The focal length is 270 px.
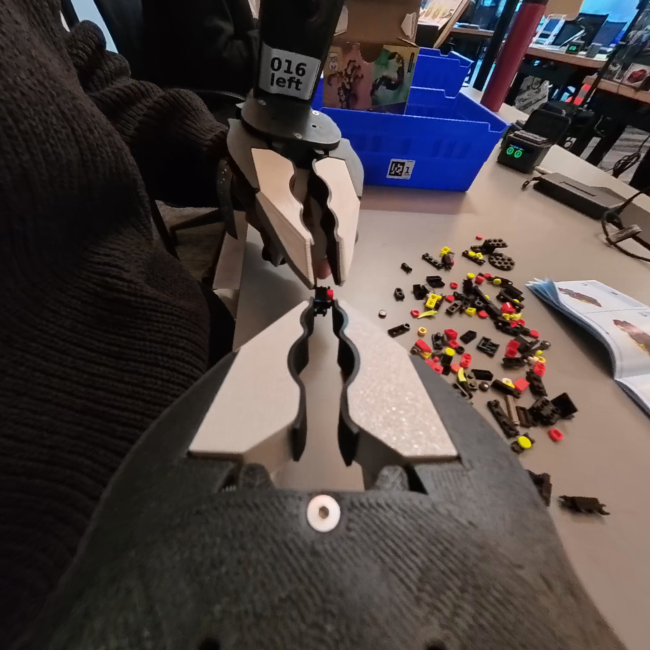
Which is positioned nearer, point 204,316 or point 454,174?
point 204,316

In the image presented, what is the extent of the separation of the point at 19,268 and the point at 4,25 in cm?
10.9

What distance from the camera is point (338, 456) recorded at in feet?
0.619

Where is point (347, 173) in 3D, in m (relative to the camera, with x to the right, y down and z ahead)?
(0.015, -0.105, 0.190)

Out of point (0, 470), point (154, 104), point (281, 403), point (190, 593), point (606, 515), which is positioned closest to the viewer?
point (190, 593)

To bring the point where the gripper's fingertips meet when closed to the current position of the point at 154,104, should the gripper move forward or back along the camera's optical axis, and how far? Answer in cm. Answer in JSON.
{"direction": "forward", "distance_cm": 10.4}

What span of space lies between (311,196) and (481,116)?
0.468 m

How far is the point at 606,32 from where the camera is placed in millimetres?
3378

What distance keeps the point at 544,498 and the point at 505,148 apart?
666 millimetres

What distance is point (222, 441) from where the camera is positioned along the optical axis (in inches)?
2.60

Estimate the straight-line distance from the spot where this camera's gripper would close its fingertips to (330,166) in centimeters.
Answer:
10.1

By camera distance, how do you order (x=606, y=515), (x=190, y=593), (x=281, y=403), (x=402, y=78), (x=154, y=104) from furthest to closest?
(x=402, y=78), (x=154, y=104), (x=606, y=515), (x=281, y=403), (x=190, y=593)

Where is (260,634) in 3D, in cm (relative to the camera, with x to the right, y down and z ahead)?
(-0.9, 4.3, 3.8)

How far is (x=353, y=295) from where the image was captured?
293 millimetres

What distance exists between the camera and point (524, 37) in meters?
0.671

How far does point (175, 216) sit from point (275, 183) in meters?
1.626

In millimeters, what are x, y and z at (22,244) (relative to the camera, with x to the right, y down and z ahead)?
(-137, -36, 123)

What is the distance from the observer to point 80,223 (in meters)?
0.150

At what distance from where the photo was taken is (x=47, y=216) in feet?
0.432

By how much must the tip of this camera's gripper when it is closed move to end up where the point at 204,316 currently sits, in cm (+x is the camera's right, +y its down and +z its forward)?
(-8.6, 0.8, 4.1)

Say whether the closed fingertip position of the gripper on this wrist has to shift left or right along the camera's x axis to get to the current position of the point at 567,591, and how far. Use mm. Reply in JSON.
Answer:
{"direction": "right", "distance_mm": 39}

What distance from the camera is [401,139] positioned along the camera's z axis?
1.348 ft

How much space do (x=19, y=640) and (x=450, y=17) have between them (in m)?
1.410

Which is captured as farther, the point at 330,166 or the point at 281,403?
the point at 330,166

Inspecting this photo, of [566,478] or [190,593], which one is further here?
[566,478]

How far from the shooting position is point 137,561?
0.044 metres

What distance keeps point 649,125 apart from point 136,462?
2402 mm
